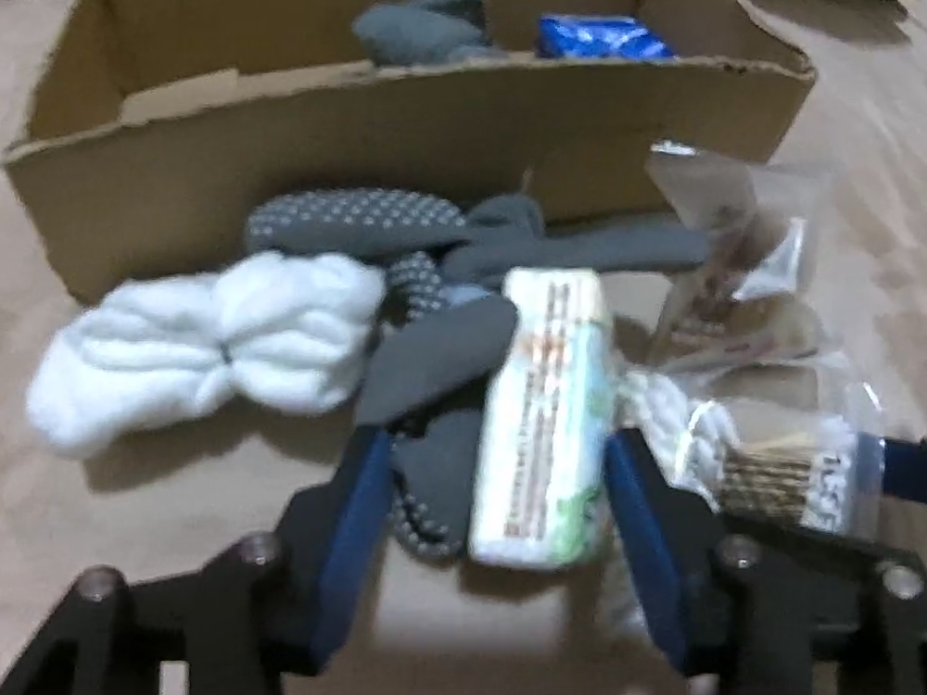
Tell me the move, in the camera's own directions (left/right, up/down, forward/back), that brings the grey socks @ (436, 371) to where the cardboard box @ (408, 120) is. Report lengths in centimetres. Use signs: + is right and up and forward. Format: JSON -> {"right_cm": -0.9, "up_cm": 5.7, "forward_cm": 1.7}
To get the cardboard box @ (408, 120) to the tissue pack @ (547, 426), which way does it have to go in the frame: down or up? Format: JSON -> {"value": "down"}
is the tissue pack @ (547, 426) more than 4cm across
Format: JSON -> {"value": false}
